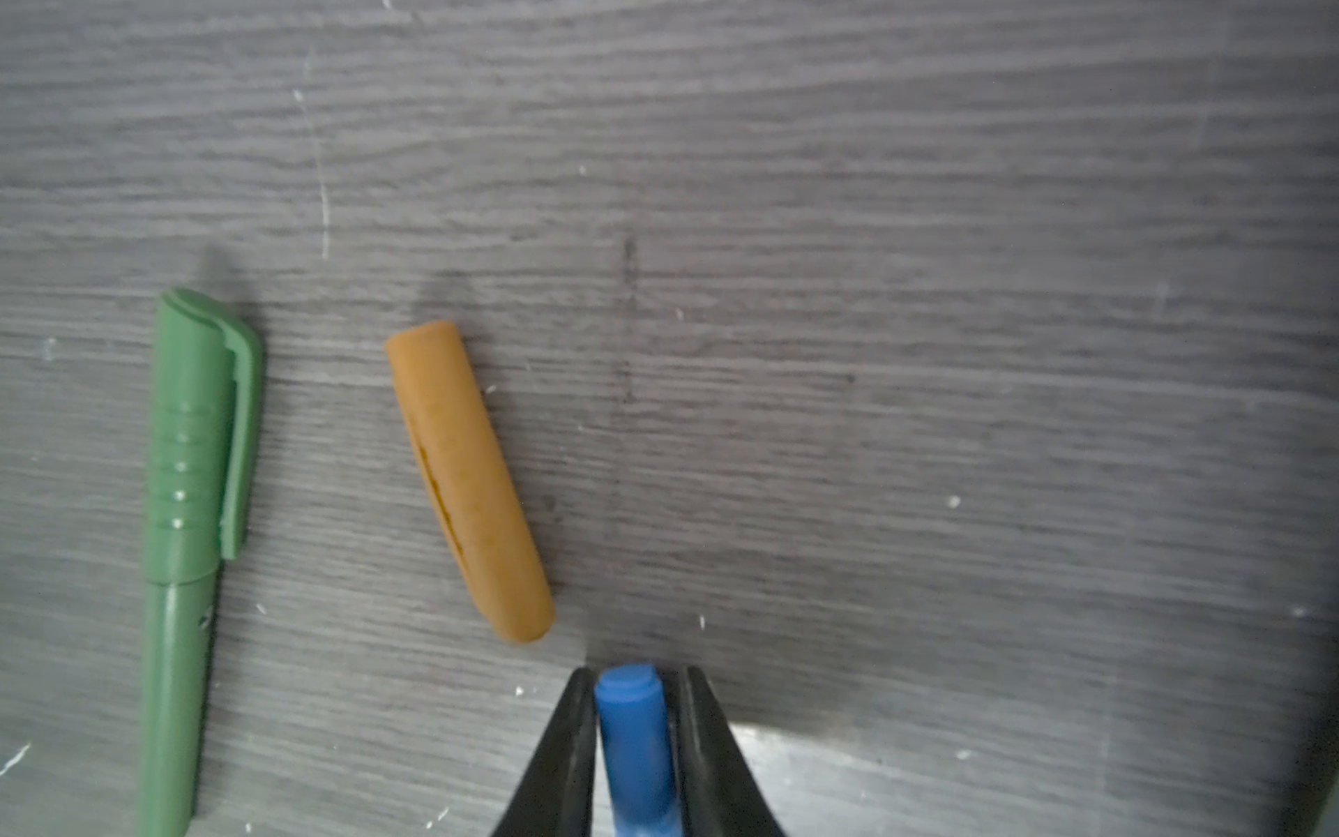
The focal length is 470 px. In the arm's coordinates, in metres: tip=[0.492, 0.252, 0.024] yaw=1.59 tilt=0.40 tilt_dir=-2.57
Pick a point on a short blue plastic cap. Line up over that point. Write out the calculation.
Short blue plastic cap: at (632, 730)
Spot straight below the gripper: (634, 691)
Gap right in the image ≈ 0.003 m
Gap up in the image ≈ 0.003 m
Image right, in the arm's axes = (cos(yaw), sin(yaw)) = (cos(1.59), sin(1.59)) = (-0.019, 1.000)
Image up, in the arm's axes = (-sin(yaw), cos(yaw)) = (-1.000, -0.019)
Move = gap right × image right + gap up × image up = 0.003 × (-0.019, 1.000) + 0.003 × (-1.000, -0.019) = (-0.003, 0.003) m
New position = tip + move = (0.492, 0.252) + (-0.003, 0.003) = (0.489, 0.255) m
Length of the move = √((-0.003)² + 0.003²) = 0.004 m
Lined up before the move (within 0.02 m)? 0.004 < 0.02, so yes
